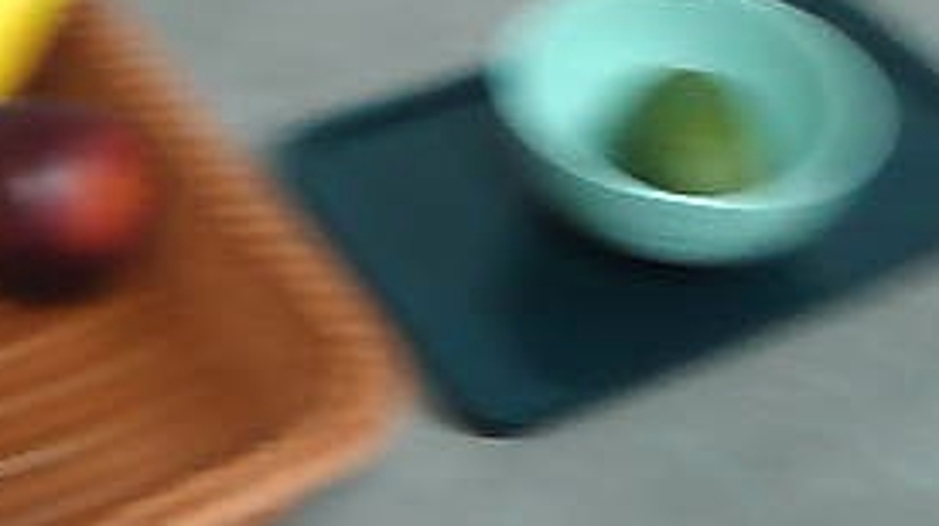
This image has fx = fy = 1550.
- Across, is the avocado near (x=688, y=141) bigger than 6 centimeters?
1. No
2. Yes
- 1.
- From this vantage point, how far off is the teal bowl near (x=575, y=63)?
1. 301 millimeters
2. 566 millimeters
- 2.
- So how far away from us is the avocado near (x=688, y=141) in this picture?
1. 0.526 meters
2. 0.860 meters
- 1.
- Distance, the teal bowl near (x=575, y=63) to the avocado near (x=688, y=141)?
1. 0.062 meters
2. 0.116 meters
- 1.
